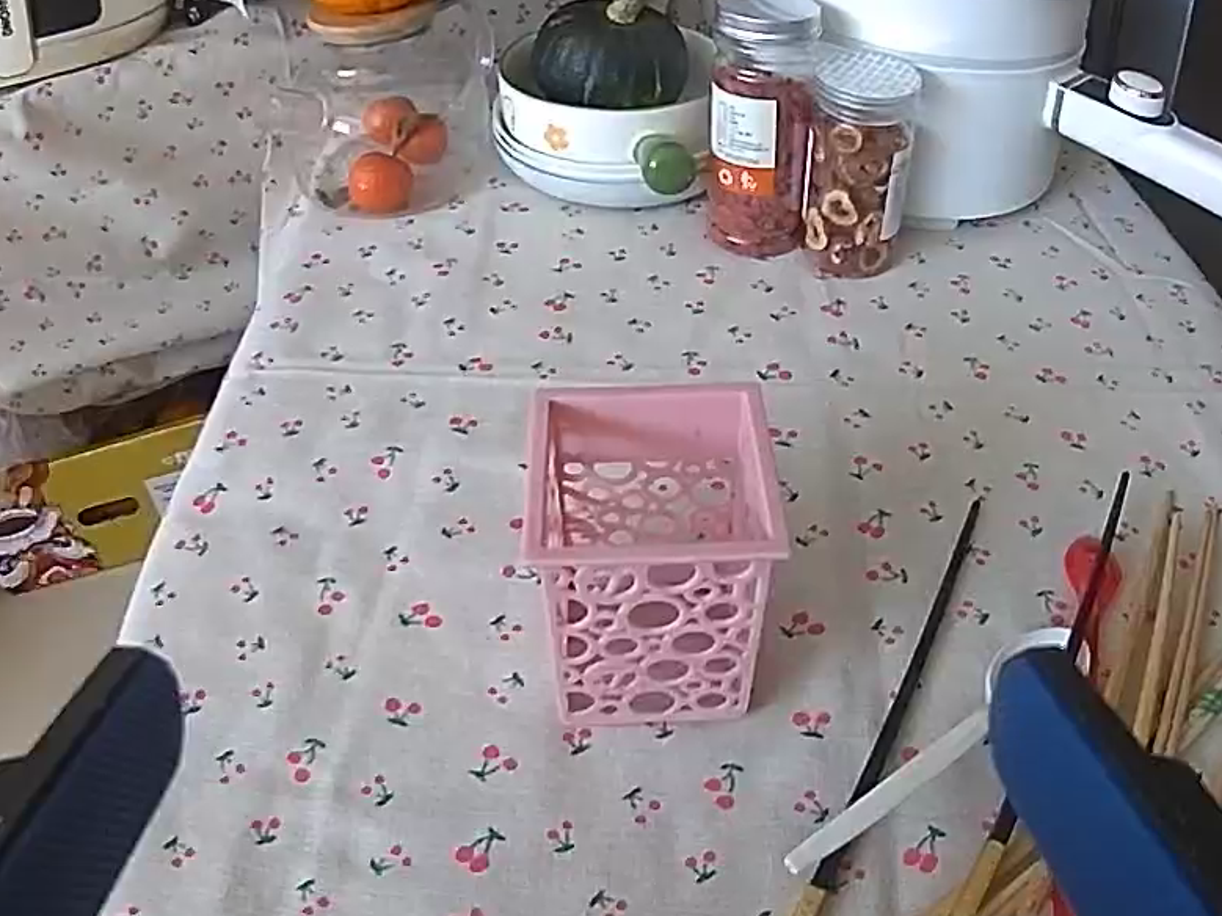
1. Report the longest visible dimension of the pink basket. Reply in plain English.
Maybe 11.8 centimetres.
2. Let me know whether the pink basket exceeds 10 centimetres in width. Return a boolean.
False
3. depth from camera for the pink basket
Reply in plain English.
Depth: 28.9 centimetres.
